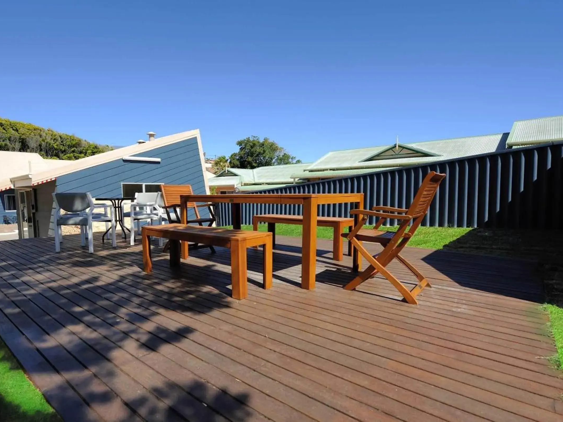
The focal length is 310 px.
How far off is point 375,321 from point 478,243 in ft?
13.8

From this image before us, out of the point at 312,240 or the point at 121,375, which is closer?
the point at 121,375

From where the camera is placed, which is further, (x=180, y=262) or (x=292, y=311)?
(x=180, y=262)

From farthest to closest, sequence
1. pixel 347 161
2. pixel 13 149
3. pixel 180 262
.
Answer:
pixel 13 149, pixel 347 161, pixel 180 262

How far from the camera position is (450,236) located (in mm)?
6254

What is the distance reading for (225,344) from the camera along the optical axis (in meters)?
1.91

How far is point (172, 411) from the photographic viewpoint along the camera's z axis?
1.29 metres

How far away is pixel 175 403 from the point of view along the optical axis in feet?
4.42

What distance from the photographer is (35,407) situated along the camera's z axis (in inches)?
50.6

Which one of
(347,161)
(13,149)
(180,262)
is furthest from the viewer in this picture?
(13,149)

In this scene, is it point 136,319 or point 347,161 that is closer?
point 136,319

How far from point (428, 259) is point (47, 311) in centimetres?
459

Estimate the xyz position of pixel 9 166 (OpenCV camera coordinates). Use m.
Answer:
(-17.37, -2.83, 18.37)

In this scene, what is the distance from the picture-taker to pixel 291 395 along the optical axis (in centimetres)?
144

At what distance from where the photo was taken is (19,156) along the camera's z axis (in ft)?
64.8

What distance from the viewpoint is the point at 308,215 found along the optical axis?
3006 millimetres

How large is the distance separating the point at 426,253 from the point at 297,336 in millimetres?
3720

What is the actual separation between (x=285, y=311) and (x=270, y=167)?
88.1 feet

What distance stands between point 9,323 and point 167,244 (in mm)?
2621

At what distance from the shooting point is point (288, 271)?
3762mm

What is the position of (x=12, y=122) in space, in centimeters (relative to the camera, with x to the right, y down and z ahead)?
(-2763, -906, 2953)

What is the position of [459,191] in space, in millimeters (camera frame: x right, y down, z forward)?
(3731, -406, 7119)

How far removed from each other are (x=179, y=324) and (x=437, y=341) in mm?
1693
